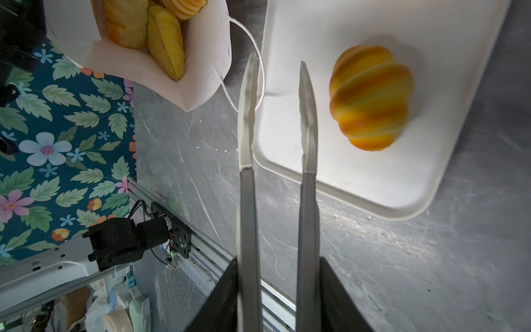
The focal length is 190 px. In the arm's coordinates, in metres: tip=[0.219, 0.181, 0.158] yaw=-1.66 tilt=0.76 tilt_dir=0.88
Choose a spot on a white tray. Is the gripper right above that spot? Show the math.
White tray: at (439, 36)
Going straight down, the gripper lands at: (275, 266)
Gap right in the image ≈ 0.066 m
Gap up in the image ≈ 0.142 m
Image right, in the arm's axes = (cos(yaw), sin(yaw)) = (cos(-1.66), sin(-1.66)) = (-0.089, -0.996)
Image up, in the arm's axes = (-sin(yaw), cos(yaw)) = (0.996, -0.089)
Move = gap right × image right + gap up × image up = 0.066 × (-0.089, -0.996) + 0.142 × (0.996, -0.089) = (0.136, -0.078) m
New position = tip + move = (0.219, 0.181) + (0.136, -0.078) = (0.355, 0.103) m
Distance to move = √(0.136² + (-0.078)²) = 0.157 m
Lined up (within 0.02 m)? 0.157 ≥ 0.02, so no
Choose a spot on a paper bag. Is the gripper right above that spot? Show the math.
Paper bag: at (74, 18)
Going straight down, the gripper lands at: (275, 266)
Gap right in the image ≈ -0.221 m
Gap up in the image ≈ 0.176 m
Image right, in the arm's axes = (cos(yaw), sin(yaw)) = (cos(-1.66), sin(-1.66)) = (-0.089, -0.996)
Image up, in the arm's axes = (-sin(yaw), cos(yaw)) = (0.996, -0.089)
Move = gap right × image right + gap up × image up = -0.221 × (-0.089, -0.996) + 0.176 × (0.996, -0.089) = (0.195, 0.204) m
New position = tip + move = (0.219, 0.181) + (0.195, 0.204) = (0.414, 0.385) m
Distance to move = √(0.195² + 0.204²) = 0.282 m
Lined up (within 0.02 m)? 0.282 ≥ 0.02, so no
